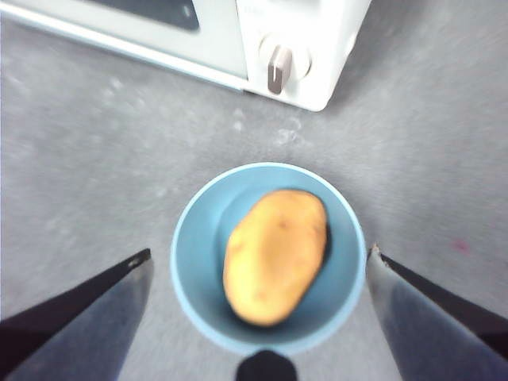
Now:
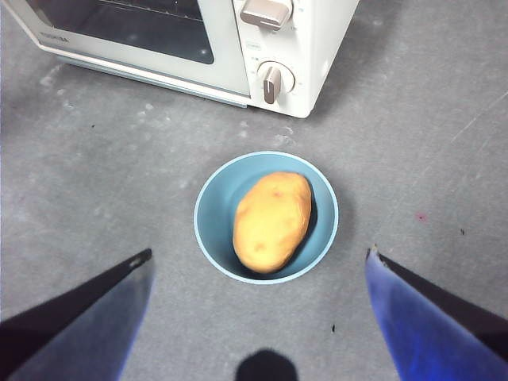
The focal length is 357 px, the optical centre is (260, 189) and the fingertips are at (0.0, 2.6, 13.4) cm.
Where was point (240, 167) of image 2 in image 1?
[234, 180]
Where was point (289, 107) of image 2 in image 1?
[300, 97]
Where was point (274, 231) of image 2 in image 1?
[279, 276]
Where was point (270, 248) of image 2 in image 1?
[273, 297]
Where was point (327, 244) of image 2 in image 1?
[349, 297]
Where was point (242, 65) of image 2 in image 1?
[237, 35]
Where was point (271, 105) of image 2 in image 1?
[278, 95]
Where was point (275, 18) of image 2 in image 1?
out of view
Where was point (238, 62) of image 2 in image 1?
[232, 30]
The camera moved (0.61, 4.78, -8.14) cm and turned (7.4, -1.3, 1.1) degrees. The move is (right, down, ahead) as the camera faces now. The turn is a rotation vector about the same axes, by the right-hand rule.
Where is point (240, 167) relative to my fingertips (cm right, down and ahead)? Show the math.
Match in image 1: (234, 180)
Lens distortion: small
With the camera's turn undone = (234, 180) rotated by (-7.4, 1.3, -1.1) degrees = (242, 227)
Disparity in y = 227 - 167 = 60 px
Pixels from centre = 227 - 189 = 38 px
Depth = (focal length * move down - pixels from centre * move ahead) / disparity = (357 * 4.78 - 38 * (-8.14)) / 60 = (1706.46 - (-309.32)) / 60 = 2015.78 / 60 = 33.6 cm
Right of the camera = (x - centre x) * depth / focal length = (240 - 260) * 33.6 / 357 = -1.9 cm
Down from the camera = (y - centre y) * depth / focal length = (167 - 189) * 33.6 / 357 = -2.1 cm
Offset = (right, down, depth) - fingertips = (-1.9, -2.1, 33.6) - (0.0, 2.6, 13.4) = (-1.9, -4.7, 20.2) cm
Between the fingers? no
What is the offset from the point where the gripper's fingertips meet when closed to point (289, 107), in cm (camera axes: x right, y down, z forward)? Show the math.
Match in image 1: (300, 97)
Lens distortion: small
With the camera's turn undone = (300, 97) rotated by (-7.4, 1.3, -1.1) degrees = (306, 144)
Disparity in y = 144 - 107 = 37 px
Pixels from centre = 144 - 189 = -45 px
Depth = (focal length * move down - pixels from centre * move ahead) / disparity = (357 * 4.78 - (-45) * (-8.14)) / 37 = (1706.46 - 366.3) / 37 = 1340.16 / 37 = 36.2 cm
Right of the camera = (x - centre x) * depth / focal length = (289 - 260) * 36.2 / 357 = 2.9 cm
Down from the camera = (y - centre y) * depth / focal length = (107 - 189) * 36.2 / 357 = -8.3 cm
Offset = (right, down, depth) - fingertips = (2.9, -8.3, 36.2) - (0.0, 2.6, 13.4) = (2.9, -10.9, 22.8) cm
Between the fingers? no
